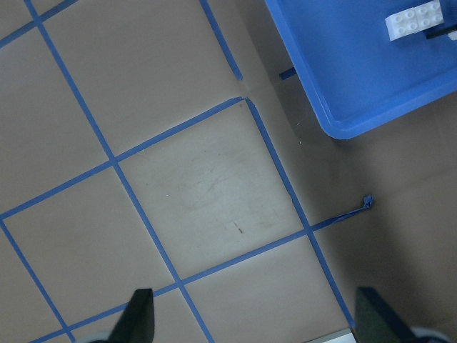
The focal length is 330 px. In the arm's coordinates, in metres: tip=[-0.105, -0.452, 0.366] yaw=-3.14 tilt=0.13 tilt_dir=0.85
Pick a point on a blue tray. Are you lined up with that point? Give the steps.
Blue tray: pixel (362, 78)
Spot straight below the gripper: (258, 161)
Offset right in the picture ≈ 0.152 m
Offset up in the picture ≈ 0.126 m
Picture right, in the arm's axes = (cos(yaw), sin(yaw)) = (cos(-3.14), sin(-3.14)) = (-1.000, -0.002)
Picture up, in the arm's axes = (-sin(yaw), cos(yaw)) = (0.002, -1.000)
Move = offset right × picture right + offset up × picture up = 0.152 × (-1.000, -0.002) + 0.126 × (0.002, -1.000) = (-0.152, -0.126) m
New position = tip + move = (-0.105, -0.452) + (-0.152, -0.126) = (-0.257, -0.578) m
Length of the move = √((-0.152)² + (-0.126)²) = 0.197 m
Lined up (within 0.02 m)? 0.197 ≥ 0.02, so no
